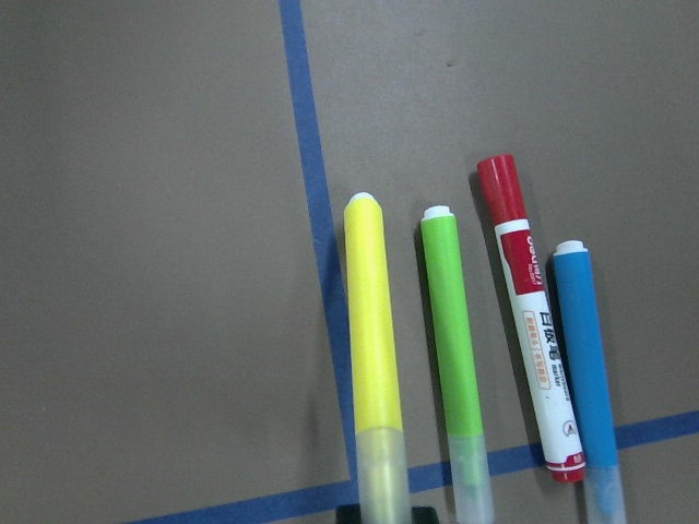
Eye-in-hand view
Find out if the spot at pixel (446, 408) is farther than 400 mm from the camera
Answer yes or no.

no

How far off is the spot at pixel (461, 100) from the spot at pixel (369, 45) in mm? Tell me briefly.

Best guess: 52 mm.

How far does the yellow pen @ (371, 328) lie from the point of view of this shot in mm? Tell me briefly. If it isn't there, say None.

171 mm or so.

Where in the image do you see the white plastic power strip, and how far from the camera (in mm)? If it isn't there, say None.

None

